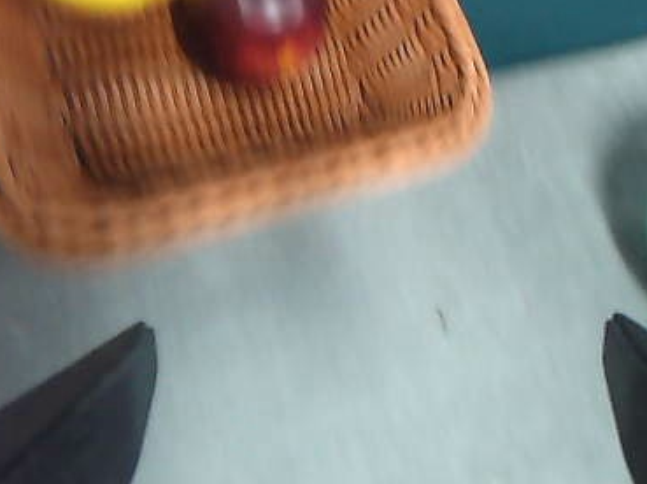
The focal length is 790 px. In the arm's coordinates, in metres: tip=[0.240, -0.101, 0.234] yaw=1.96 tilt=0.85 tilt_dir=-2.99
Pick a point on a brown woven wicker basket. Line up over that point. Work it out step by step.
Brown woven wicker basket: at (107, 149)
Going straight down, the gripper lands at: (246, 464)
Error right in the image: about -0.068 m
Error up in the image: about 0.119 m
Image right, in the arm's axes = (cos(yaw), sin(yaw)) = (cos(1.96), sin(1.96)) = (-0.379, 0.925)
Image up, in the arm's axes = (-sin(yaw), cos(yaw)) = (-0.925, -0.379)
Move = error right * image right + error up * image up = -0.068 * (-0.379, 0.925) + 0.119 * (-0.925, -0.379) = (-0.084, -0.108) m
New position = tip + move = (0.240, -0.101) + (-0.084, -0.108) = (0.156, -0.209) m
Distance to move = sqrt((-0.084)^2 + (-0.108)^2) = 0.137 m
Lined up before moving (within 0.02 m)? 0.137 >= 0.02, so no
